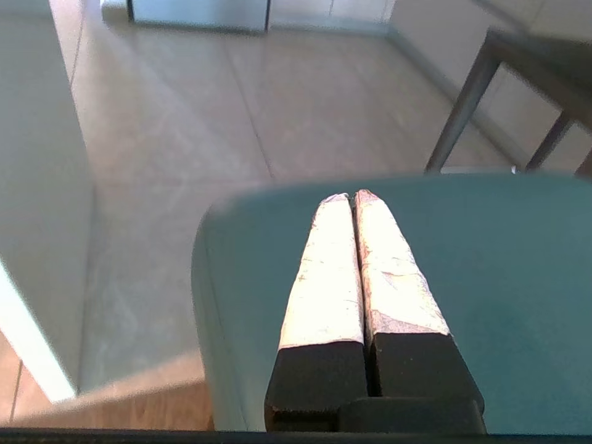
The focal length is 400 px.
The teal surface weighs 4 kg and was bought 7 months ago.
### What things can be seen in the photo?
There is a two-fingered gripper, a teal flat-topped surface, a tiled floor, a pale upright panel on the left and a dark piece of furniture with legs.

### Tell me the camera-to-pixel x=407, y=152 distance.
159 cm

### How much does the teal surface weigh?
4 kg

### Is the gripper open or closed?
The gripper is closed, with its two fingers together.

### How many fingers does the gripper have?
The gripper has two fingers.

